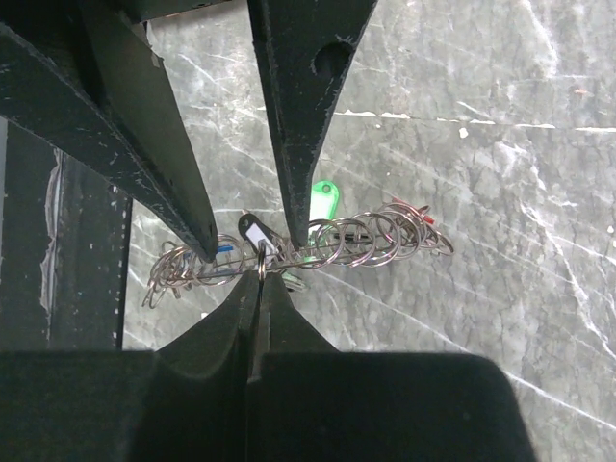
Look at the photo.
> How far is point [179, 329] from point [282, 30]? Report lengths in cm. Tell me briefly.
The distance from point [179, 329] to point [282, 30] is 31.5 cm.
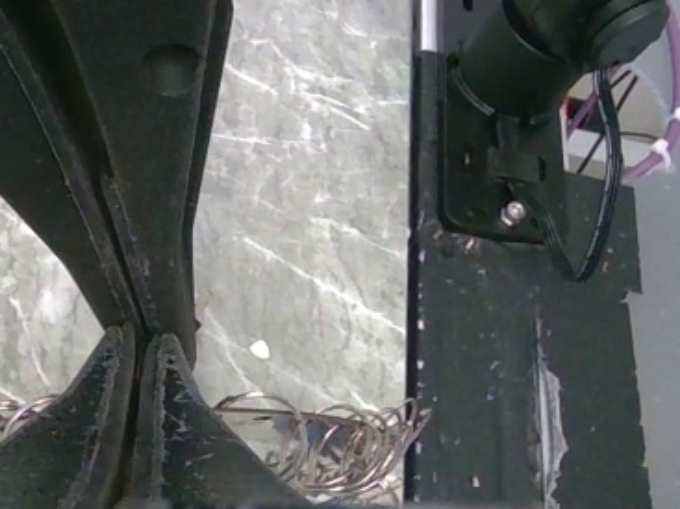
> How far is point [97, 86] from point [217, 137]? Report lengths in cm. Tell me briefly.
The distance from point [97, 86] to point [217, 137] is 33.4 cm.
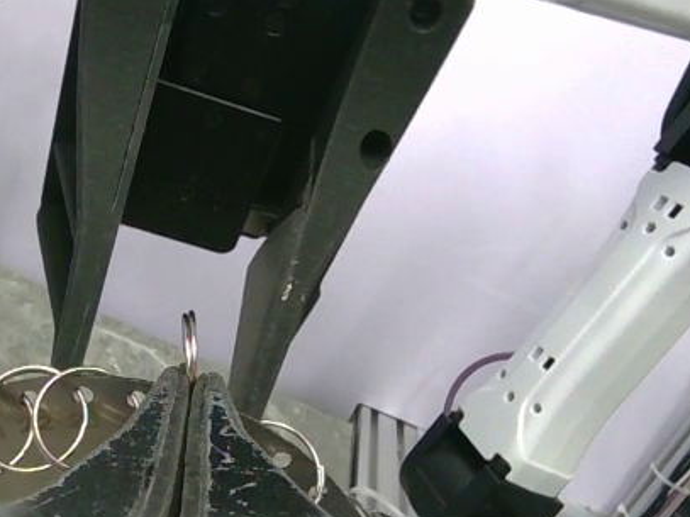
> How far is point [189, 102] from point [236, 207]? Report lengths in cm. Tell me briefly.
The distance from point [189, 102] to point [236, 207] is 3.5 cm.
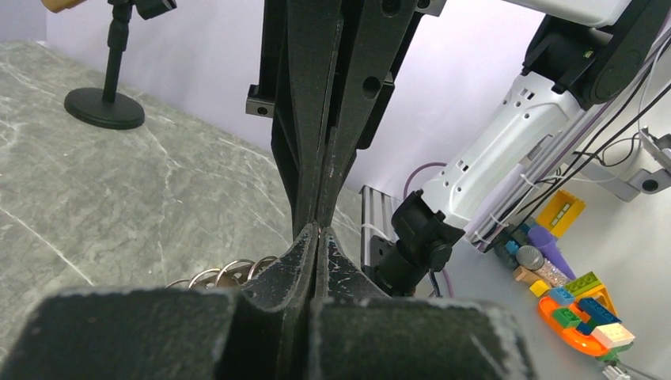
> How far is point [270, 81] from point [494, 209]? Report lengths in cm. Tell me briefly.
The distance from point [270, 81] to point [494, 209] is 71.3 cm.
